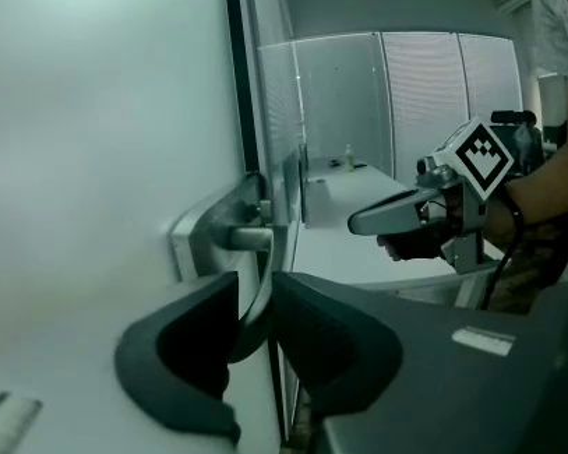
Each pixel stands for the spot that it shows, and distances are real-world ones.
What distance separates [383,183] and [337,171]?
52.8 centimetres

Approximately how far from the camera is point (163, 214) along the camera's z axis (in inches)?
4.92

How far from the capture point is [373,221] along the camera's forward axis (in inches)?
9.44

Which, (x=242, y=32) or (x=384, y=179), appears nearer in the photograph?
(x=242, y=32)

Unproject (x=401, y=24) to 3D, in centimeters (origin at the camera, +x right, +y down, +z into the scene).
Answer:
(145.3, -216.0, 155.8)

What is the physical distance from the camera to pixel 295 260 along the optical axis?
2.016 ft

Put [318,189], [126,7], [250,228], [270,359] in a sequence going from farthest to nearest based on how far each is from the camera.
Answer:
[318,189], [270,359], [250,228], [126,7]

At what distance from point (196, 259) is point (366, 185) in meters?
1.206

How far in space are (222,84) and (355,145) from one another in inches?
95.98

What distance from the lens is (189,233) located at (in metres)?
0.128

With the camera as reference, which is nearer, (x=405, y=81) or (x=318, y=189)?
(x=318, y=189)

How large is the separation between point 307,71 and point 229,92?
2.427 meters

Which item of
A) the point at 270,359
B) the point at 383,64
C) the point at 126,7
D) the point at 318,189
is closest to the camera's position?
the point at 126,7

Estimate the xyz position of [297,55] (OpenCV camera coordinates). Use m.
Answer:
(0.220, -1.957, 1.924)

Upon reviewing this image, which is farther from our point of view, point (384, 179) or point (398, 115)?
point (398, 115)

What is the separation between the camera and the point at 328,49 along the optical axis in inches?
73.09

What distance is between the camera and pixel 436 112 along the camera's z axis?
2.017 metres

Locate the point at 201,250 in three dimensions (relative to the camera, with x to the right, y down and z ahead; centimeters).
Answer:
(-5.9, 1.9, 14.8)

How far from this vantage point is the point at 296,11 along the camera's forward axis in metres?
1.584

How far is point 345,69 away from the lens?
1943 mm

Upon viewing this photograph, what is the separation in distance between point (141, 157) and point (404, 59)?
9.596 feet

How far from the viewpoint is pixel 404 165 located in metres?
2.342

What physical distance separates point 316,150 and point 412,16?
6.689 ft
